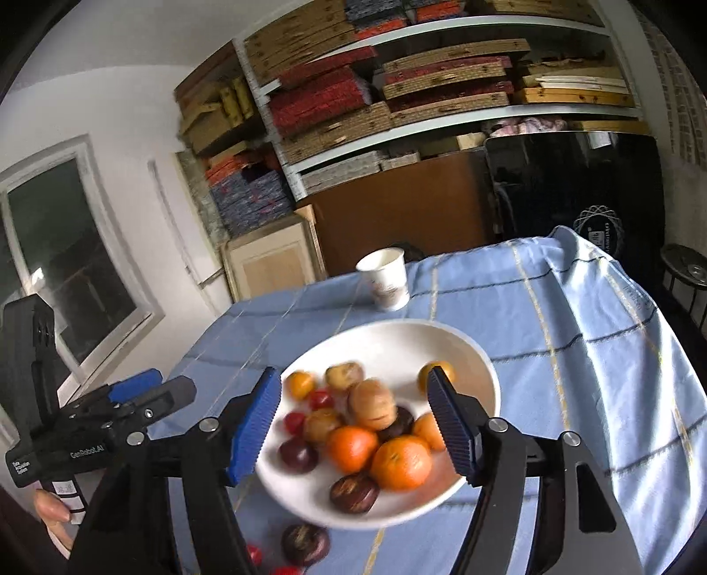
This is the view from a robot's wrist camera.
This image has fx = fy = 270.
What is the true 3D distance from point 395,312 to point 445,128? Roughly 106.3 centimetres
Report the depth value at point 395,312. Roughly 44.1 centimetres
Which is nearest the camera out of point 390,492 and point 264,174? Point 390,492
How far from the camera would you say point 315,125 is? Roughly 105.9 centimetres
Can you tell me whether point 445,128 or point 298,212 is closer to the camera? Point 445,128
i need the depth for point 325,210 Roughly 128.8 centimetres
